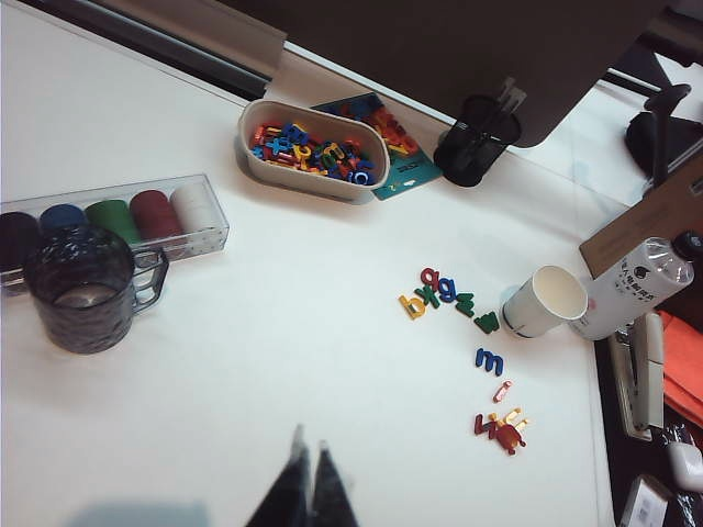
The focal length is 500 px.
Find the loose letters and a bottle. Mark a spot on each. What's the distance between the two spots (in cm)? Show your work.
Loose letters: pixel (447, 290), depth ≈ 62.9 cm
Bottle: pixel (632, 289), depth ≈ 58.4 cm
Difference across the image ≈ 20.6 cm
Depth difference = 62.9 − 58.4 = 4.5 cm
Distance = √(difference across the image² + depth difference²) = √(20.6² + 4.5²) = 21.1 cm
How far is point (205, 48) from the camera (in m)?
0.716
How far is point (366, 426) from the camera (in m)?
0.504
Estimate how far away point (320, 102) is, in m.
0.740
